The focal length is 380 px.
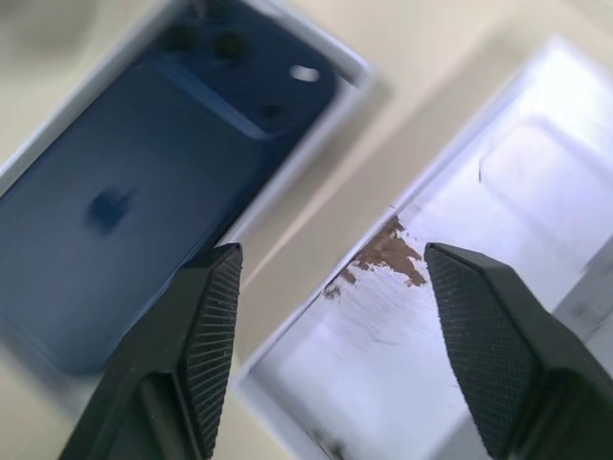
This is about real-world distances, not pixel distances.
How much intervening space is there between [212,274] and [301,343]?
9.5 cm

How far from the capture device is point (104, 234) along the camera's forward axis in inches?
5.83

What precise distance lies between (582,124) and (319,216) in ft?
0.413

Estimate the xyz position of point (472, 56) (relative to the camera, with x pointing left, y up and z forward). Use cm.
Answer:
(-8.4, 8.5, 18.3)

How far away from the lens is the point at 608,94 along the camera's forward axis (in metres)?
0.165

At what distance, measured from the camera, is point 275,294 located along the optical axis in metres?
0.165

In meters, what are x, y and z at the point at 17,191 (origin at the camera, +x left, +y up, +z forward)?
(0.114, 0.016, 0.150)

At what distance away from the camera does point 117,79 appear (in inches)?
6.27

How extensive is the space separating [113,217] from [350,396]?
0.121 m

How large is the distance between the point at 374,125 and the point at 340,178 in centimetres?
3.0

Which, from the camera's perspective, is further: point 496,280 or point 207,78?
point 207,78

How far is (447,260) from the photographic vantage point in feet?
0.298

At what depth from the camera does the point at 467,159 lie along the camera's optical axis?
172 mm

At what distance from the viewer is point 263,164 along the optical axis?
0.156 metres

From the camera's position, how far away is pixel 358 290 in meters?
0.165

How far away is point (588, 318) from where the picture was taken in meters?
0.152

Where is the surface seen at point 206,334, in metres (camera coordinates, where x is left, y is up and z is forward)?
(0.017, -0.019, 0.069)

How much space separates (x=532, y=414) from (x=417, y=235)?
111 millimetres

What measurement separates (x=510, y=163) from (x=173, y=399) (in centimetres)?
17.0

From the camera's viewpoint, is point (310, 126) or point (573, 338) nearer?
point (573, 338)

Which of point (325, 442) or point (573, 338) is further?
point (325, 442)
